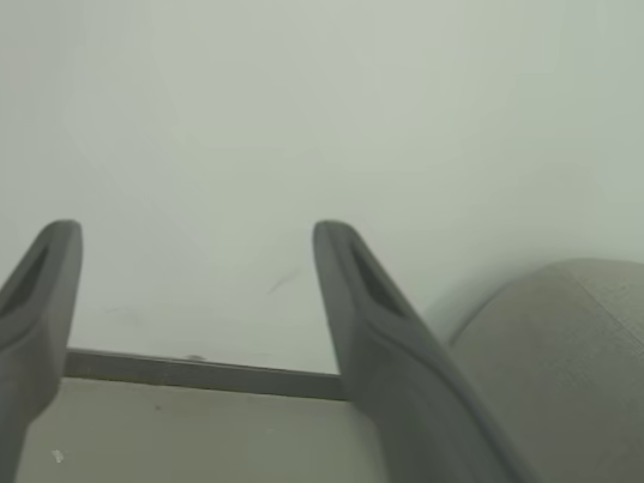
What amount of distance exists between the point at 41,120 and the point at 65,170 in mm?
61

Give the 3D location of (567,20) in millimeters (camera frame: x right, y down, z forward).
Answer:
(252, -228, 632)

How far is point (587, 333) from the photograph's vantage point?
0.682 meters

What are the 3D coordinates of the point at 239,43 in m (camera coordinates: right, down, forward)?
(-0.076, -0.187, 0.541)

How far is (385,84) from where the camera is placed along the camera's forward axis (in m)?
0.617

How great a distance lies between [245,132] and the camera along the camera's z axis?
0.601m

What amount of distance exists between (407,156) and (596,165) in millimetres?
247

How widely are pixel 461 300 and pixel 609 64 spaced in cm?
34.4

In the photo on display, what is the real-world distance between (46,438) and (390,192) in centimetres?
48.0

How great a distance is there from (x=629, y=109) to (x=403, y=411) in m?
0.746

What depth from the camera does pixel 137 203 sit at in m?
0.612

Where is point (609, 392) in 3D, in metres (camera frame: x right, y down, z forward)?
(0.272, 0.142, 0.646)

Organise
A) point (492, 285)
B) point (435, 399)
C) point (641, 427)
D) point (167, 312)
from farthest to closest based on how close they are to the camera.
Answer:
point (492, 285)
point (167, 312)
point (641, 427)
point (435, 399)

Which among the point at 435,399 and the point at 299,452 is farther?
the point at 299,452

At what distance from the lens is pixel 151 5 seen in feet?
1.620

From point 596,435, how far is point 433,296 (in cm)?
24.9

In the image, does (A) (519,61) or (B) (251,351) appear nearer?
(A) (519,61)

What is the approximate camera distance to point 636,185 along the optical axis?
0.804 meters

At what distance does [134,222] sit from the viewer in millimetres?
627

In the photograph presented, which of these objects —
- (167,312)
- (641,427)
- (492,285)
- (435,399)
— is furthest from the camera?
(492,285)

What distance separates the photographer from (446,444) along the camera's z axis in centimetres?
7.9

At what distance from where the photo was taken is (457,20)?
59.6 cm

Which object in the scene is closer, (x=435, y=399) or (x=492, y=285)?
(x=435, y=399)
